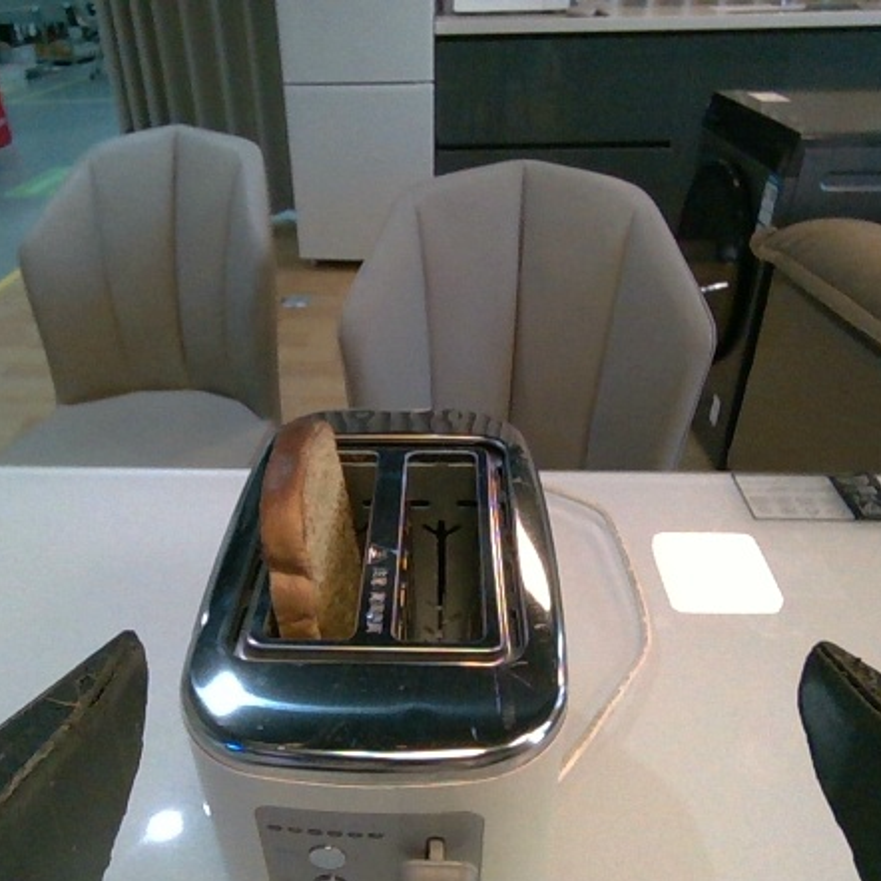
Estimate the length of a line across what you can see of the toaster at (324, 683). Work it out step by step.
Real span: about 14.4 cm
Endpoints: (182, 683), (565, 683)
Span in the image = 565 - 182 = 383 px
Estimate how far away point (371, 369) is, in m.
1.038
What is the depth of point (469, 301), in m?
1.089
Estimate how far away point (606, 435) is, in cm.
115.0
